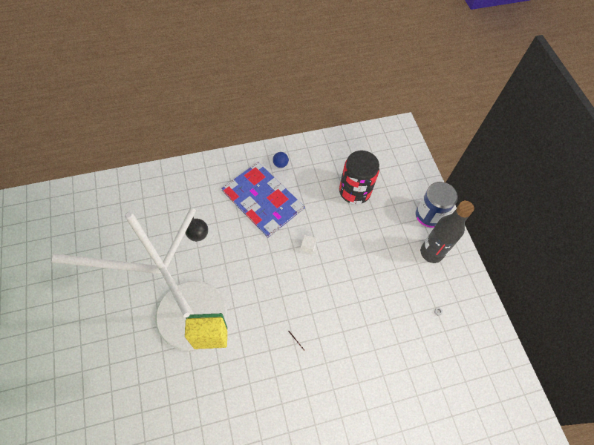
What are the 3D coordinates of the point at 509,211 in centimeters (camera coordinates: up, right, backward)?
(3.5, 68.5, -146.4)

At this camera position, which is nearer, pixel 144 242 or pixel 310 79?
pixel 144 242

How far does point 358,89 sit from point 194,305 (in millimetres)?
1556

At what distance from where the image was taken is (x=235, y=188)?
1.178 metres

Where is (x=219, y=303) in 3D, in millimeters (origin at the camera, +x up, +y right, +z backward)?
(-185, -177, -1035)

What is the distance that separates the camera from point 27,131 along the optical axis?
2043mm

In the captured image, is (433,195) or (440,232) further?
(433,195)

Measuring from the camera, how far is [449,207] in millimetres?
1064

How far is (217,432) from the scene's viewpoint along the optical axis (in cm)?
92.7

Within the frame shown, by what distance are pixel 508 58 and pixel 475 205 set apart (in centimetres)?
115.2

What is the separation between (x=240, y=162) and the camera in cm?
122.9

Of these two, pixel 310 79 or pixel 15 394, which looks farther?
pixel 310 79

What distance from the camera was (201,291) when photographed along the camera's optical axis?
41.23 inches

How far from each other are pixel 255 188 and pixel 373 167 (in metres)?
0.312

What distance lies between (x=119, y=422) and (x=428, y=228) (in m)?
0.833

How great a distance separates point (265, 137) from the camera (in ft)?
6.807

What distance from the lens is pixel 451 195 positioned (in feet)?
3.529
